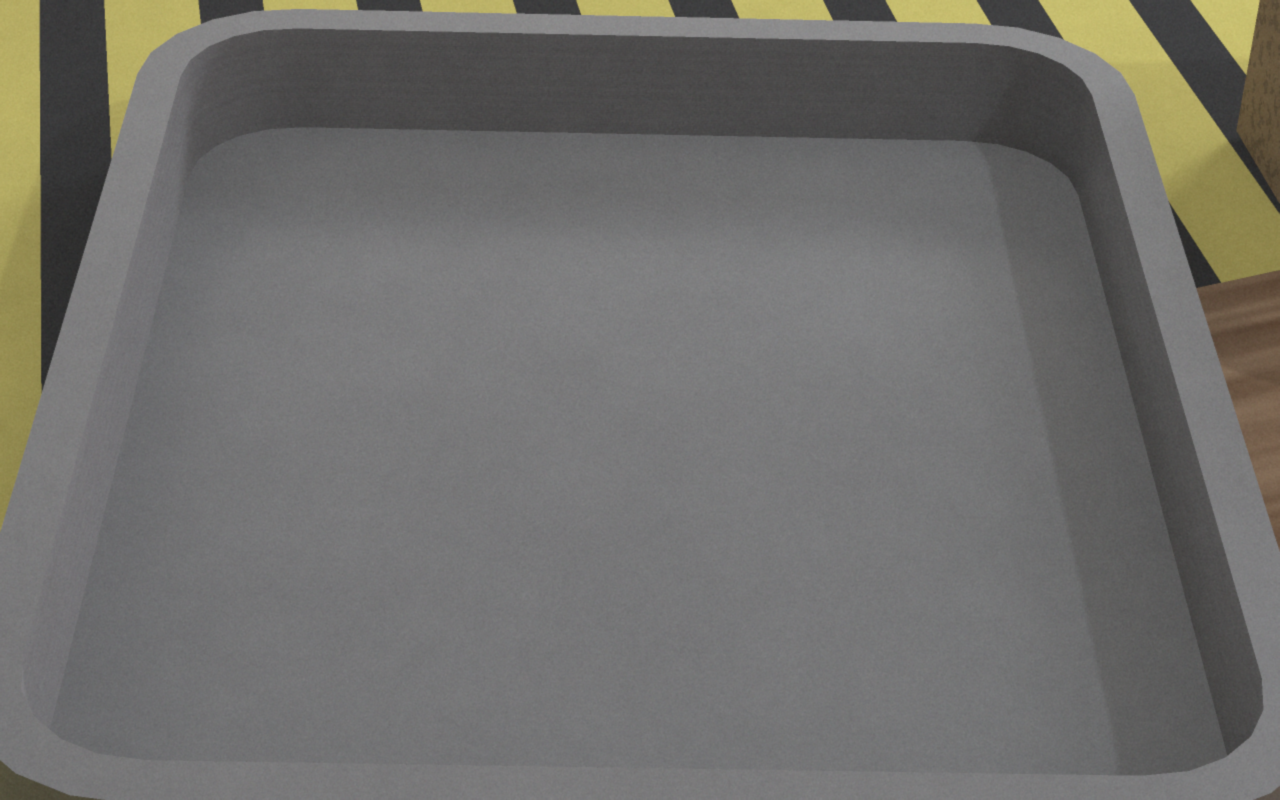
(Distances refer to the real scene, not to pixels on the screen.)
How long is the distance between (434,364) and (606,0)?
13.6 cm

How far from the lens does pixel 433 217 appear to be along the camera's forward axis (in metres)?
0.468

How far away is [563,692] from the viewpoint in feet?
1.210

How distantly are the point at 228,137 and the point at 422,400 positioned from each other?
3.48 inches

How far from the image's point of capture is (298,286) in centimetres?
44.9

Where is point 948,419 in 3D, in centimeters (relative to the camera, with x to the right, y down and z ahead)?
(4.8, 0.3, 42.3)

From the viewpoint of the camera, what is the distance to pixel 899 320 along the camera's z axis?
44.5cm

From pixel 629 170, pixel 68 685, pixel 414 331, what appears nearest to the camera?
pixel 68 685

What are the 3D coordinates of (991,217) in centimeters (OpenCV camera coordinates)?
(6.1, -3.2, 47.3)

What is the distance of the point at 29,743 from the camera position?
329 mm

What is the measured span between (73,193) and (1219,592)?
0.218 m

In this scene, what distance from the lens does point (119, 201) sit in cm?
43.1

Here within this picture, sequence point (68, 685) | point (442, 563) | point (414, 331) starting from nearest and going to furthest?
point (68, 685)
point (442, 563)
point (414, 331)

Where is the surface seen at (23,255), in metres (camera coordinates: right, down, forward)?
(-0.105, -0.025, 0.460)

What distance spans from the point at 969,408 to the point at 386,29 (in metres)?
0.130

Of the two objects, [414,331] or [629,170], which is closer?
[414,331]

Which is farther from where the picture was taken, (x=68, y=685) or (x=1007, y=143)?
(x=1007, y=143)

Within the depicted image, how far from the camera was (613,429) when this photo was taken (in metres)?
0.419

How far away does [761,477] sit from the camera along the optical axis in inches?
16.13

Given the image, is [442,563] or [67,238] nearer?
[442,563]

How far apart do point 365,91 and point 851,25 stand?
88mm

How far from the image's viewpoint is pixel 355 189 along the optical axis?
0.474 m

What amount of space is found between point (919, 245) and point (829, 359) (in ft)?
0.128
